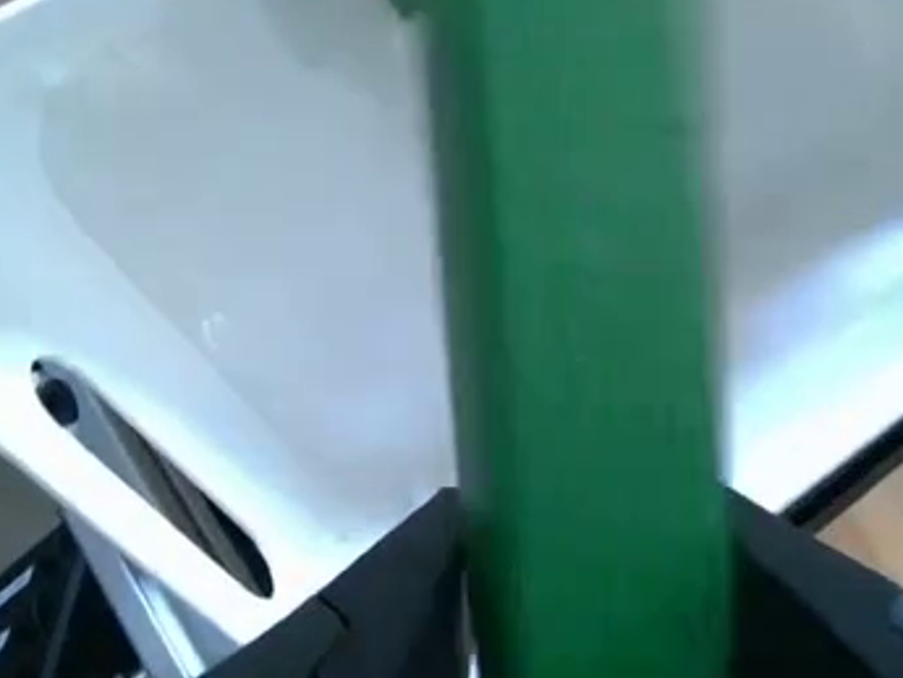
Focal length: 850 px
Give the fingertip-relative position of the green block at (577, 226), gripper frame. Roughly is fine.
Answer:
0 centimeters left / 4 centimeters up / 2 centimeters back
